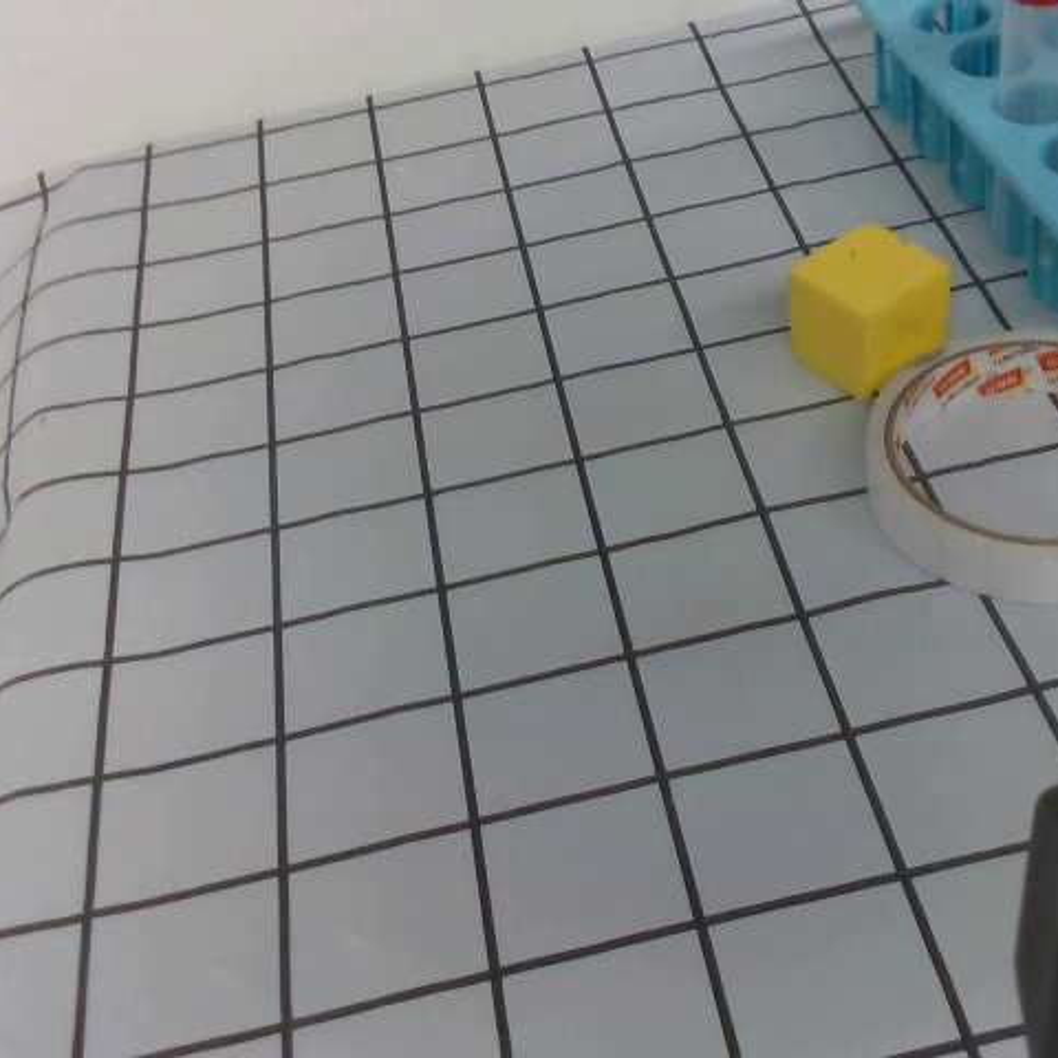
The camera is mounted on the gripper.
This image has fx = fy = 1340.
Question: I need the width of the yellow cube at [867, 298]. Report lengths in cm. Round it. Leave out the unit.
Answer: 6

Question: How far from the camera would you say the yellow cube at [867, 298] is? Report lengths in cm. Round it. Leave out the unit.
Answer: 42

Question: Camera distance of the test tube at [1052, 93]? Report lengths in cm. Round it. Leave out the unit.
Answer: 45

